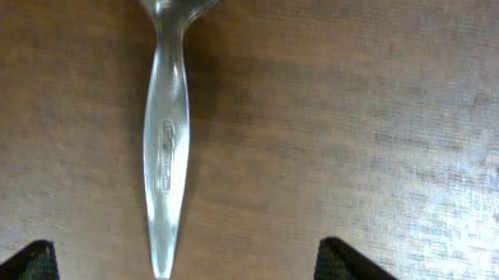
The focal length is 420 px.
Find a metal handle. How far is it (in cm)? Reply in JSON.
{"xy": [167, 105], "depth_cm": 10.2}
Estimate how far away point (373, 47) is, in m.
0.098
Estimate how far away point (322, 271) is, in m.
0.093
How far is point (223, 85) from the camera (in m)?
0.106
